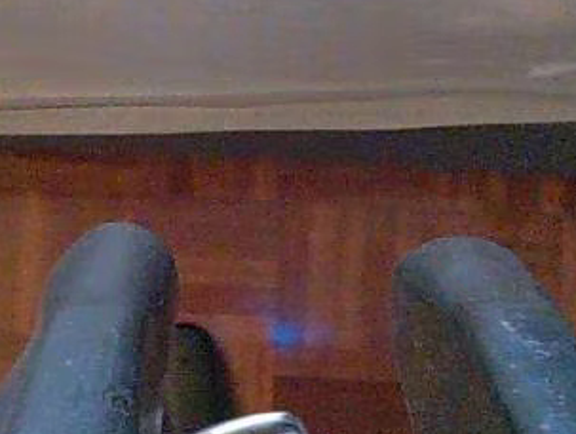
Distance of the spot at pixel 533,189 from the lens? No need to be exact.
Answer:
Approximately 0.70 meters
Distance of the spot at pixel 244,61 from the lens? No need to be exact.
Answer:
Approximately 0.33 meters
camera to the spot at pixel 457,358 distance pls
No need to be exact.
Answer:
Approximately 0.08 meters
